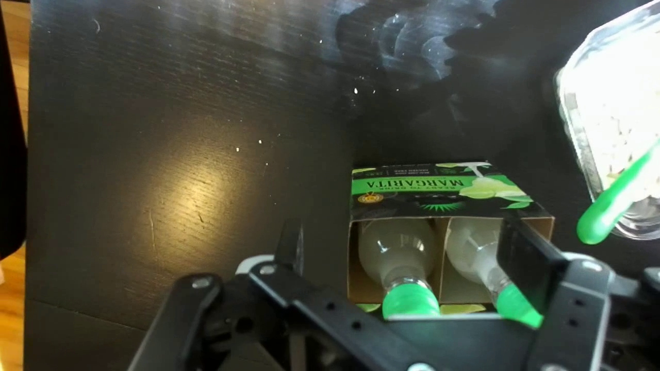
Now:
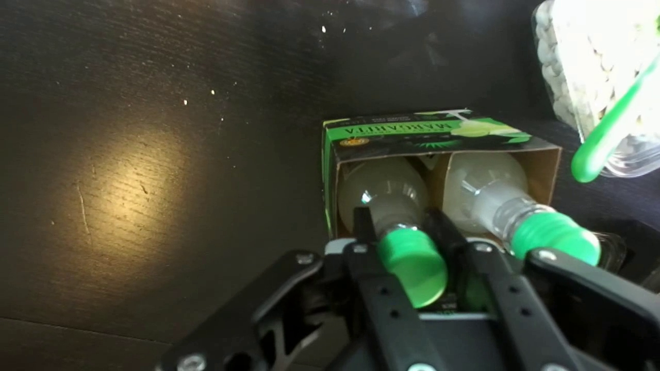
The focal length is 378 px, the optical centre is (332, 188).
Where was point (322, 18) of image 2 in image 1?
[354, 82]
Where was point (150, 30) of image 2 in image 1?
[212, 91]
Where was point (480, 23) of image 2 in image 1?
[502, 85]
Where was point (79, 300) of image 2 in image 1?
[145, 306]
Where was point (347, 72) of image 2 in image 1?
[376, 126]
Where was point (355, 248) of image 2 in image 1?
on the gripper
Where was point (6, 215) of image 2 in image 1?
[95, 233]
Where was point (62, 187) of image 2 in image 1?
[137, 214]
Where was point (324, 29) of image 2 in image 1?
[356, 90]
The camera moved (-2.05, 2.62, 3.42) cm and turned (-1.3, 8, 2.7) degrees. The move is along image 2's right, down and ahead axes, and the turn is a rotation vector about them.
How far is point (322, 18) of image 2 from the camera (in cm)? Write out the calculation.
Match in image 1: (354, 82)
Lens distortion: small
With the camera's turn undone = (354, 82) rotated by (1.3, -8, -2.7) degrees = (296, 73)
Shift in y = 73 − 18 = 55 px
Pixels from centre = 73 − 188 = -115 px
Depth = (focal length × move down − pixels from centre × move ahead) / shift = (378 × 2.62 − (-115) × 3.42) / 55 = (990.36 − (-393.3)) / 55 = 1383.66 / 55 = 25.2 cm
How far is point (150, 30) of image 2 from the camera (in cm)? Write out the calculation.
Match in image 1: (212, 91)
Lens distortion: small
With the camera's turn undone = (212, 91) rotated by (1.3, -8, -2.7) degrees = (145, 83)
Shift in y = 83 − 30 = 53 px
Pixels from centre = 83 − 188 = -105 px
Depth = (focal length × move down − pixels from centre × move ahead) / shift = (378 × 2.62 − (-105) × 3.42) / 53 = (990.36 − (-359.1)) / 53 = 1349.46 / 53 = 25.5 cm
